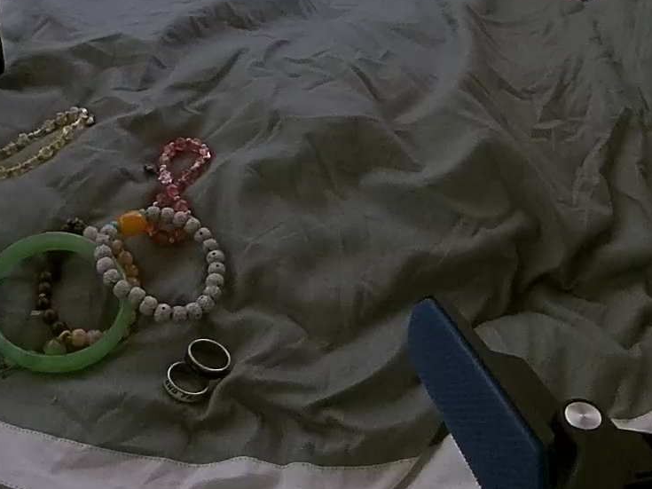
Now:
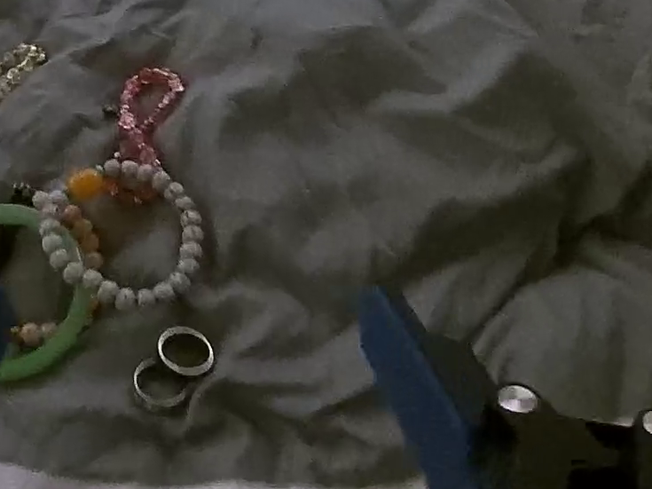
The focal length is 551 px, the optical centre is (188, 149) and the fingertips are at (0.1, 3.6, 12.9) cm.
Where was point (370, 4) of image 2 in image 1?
[365, 99]
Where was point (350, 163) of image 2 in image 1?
[343, 222]
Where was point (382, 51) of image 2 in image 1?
[373, 137]
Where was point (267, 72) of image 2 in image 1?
[281, 147]
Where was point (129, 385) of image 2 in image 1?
[162, 379]
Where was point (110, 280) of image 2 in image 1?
[151, 297]
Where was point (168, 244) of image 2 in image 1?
[195, 274]
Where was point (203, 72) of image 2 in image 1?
[228, 144]
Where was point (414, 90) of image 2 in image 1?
[397, 168]
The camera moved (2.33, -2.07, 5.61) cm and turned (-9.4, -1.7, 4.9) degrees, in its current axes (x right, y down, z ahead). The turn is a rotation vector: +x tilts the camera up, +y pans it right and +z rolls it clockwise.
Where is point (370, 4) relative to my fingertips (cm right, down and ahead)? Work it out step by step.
Match in image 1: (365, 99)
Lens distortion: too large to triangulate
Depth by eye ≈ 26.3 cm
Right of the camera ≈ 9.3 cm
Down from the camera ≈ -7.4 cm
Offset = (right, down, depth) - fingertips = (9.3, -7.4, 26.3) - (0.1, 3.6, 12.9) = (9.2, -11.0, 13.4) cm
Between the fingers? no
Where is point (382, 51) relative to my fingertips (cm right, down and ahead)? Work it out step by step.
Match in image 1: (373, 137)
Lens distortion: too large to triangulate
Depth by eye ≈ 24.5 cm
Right of the camera ≈ 9.2 cm
Down from the camera ≈ -4.6 cm
Offset = (right, down, depth) - fingertips = (9.2, -4.6, 24.5) - (0.1, 3.6, 12.9) = (9.1, -8.2, 11.6) cm
Between the fingers? no
